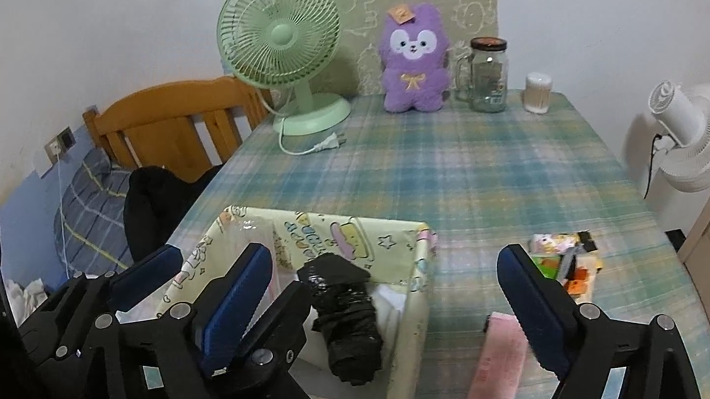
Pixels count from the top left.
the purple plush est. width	0.126 meters
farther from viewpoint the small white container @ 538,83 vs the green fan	the small white container
